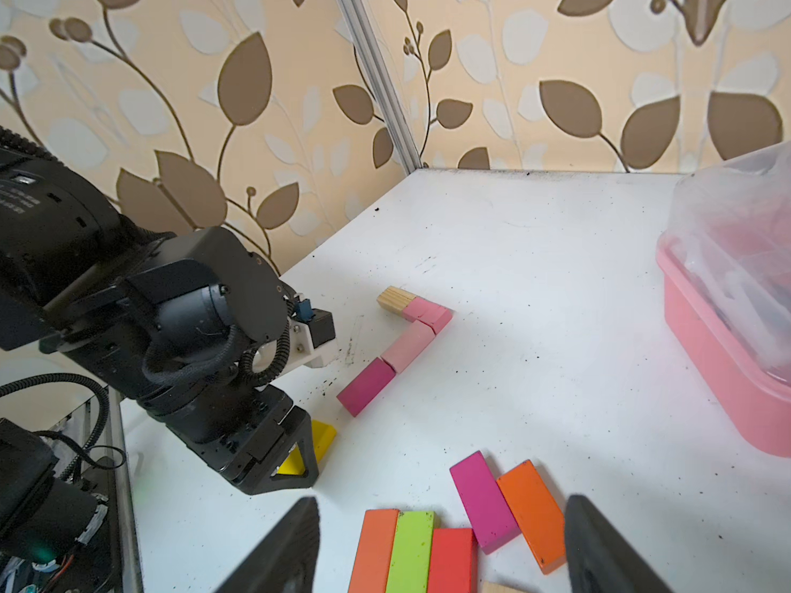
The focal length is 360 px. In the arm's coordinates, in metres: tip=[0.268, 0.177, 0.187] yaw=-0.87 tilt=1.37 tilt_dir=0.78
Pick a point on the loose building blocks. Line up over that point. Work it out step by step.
Loose building blocks: at (451, 578)
Spot straight below the gripper: below the picture
Gap right in the picture: about -0.051 m
Gap up in the picture: about 0.039 m
Picture right, in the arm's axes = (cos(yaw), sin(yaw)) = (cos(-0.87), sin(-0.87)) = (0.645, -0.764)
Picture up, in the arm's axes = (-sin(yaw), cos(yaw)) = (0.764, 0.645)
Move = gap right * picture right + gap up * picture up = -0.051 * (0.645, -0.764) + 0.039 * (0.764, 0.645) = (-0.003, 0.064) m
Target = tip + move = (0.268, 0.177) + (-0.003, 0.064) = (0.265, 0.241) m
Length of the move = sqrt((-0.003)^2 + 0.064^2) = 0.064 m
Lined up to begin with (within 0.02 m)? 0.064 >= 0.02, so no
